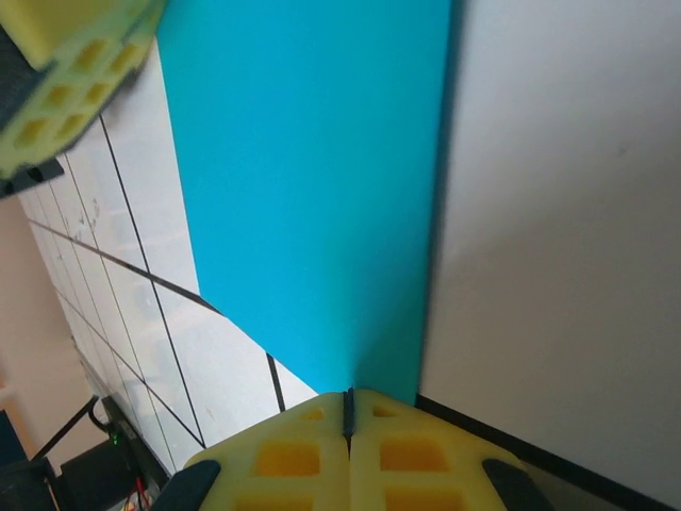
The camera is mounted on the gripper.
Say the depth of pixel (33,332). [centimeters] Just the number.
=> 61.8
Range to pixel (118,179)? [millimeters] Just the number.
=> 184
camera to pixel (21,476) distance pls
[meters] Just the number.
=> 0.380
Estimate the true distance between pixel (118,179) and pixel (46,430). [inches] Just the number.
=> 26.7
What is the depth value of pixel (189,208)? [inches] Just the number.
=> 5.2
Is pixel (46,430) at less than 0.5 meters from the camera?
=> No
